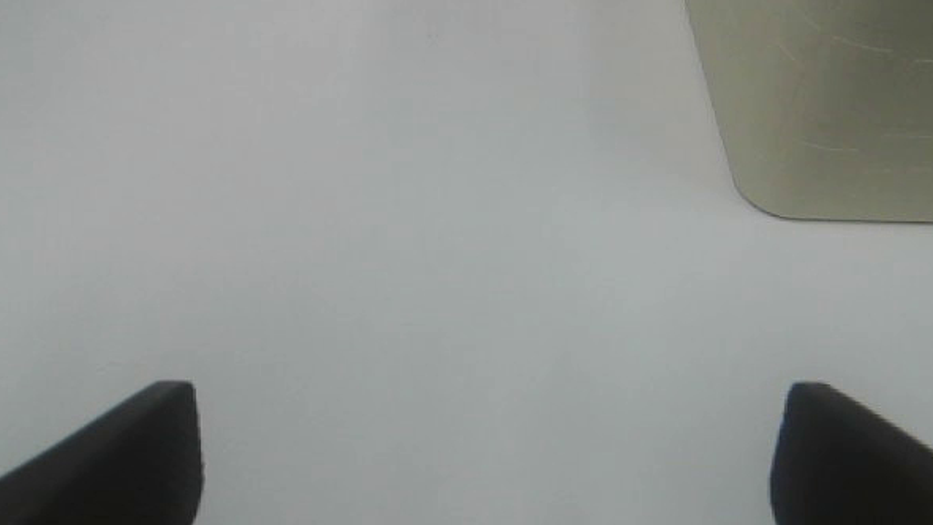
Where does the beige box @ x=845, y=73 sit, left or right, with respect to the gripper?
Hmm, right.
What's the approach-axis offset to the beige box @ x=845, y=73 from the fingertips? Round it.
That'd be 28 cm.
